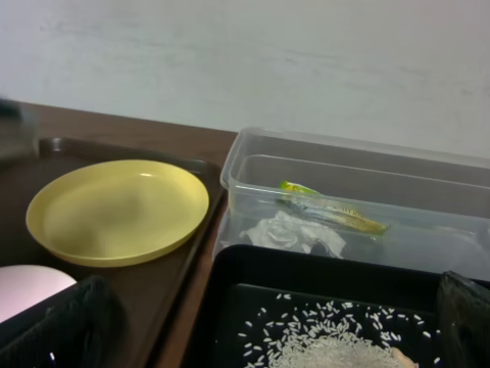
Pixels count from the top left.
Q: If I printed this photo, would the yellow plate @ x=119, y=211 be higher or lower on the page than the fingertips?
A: higher
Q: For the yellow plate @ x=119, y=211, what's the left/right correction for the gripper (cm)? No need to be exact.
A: 17 cm left
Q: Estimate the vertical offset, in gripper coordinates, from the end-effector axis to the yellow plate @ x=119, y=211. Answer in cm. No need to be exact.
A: 12 cm down
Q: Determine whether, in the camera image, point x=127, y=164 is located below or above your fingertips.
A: above
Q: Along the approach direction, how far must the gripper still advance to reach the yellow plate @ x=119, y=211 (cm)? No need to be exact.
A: 26 cm
